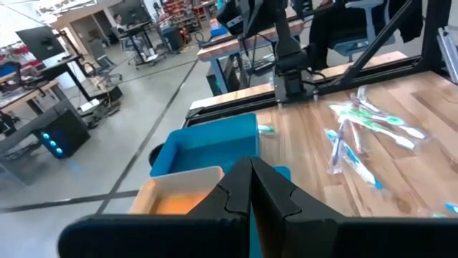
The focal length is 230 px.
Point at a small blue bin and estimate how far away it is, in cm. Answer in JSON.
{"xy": [209, 144], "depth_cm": 67.7}
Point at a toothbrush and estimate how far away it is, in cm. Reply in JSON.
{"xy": [352, 160], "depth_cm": 46.3}
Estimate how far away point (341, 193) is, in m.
0.413
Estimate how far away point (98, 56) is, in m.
5.272
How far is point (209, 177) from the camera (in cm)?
49.7
